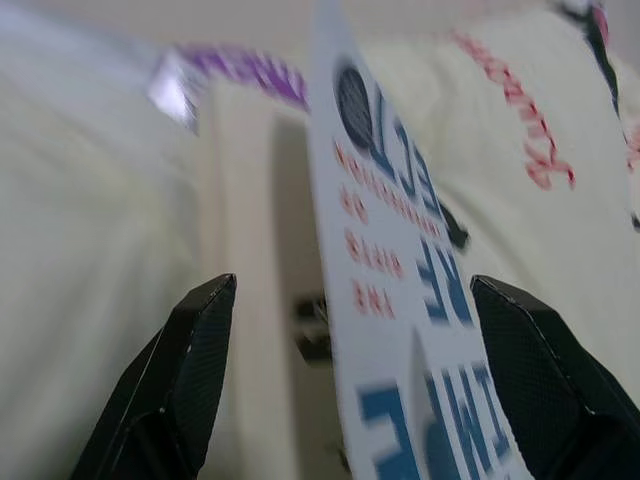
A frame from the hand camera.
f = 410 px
Q1. What's the range from the camera to the spot at pixel (382, 291)?
A1. Approximately 0.126 m

Q2. From where this photo was taken, how far away is the spot at pixel (432, 377)?
A2. Approximately 0.136 m

Q3. How far off is the spot at pixel (198, 423) from the spot at pixel (432, 377)?
A3. Approximately 0.084 m

